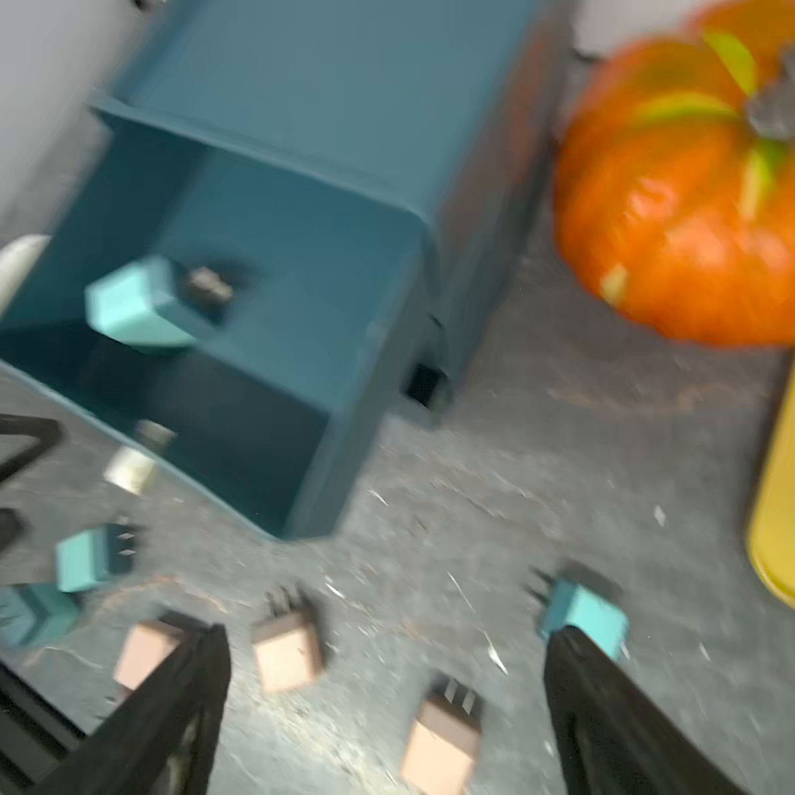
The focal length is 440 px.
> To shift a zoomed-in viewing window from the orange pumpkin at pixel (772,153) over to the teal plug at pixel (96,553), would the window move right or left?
left
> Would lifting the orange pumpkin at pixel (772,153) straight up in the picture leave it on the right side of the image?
yes
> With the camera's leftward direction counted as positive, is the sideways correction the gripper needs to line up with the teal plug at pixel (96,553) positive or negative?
positive
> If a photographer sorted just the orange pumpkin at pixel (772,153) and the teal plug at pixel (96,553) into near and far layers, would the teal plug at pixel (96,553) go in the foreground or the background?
the background
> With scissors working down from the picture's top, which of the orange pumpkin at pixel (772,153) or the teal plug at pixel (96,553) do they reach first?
the orange pumpkin
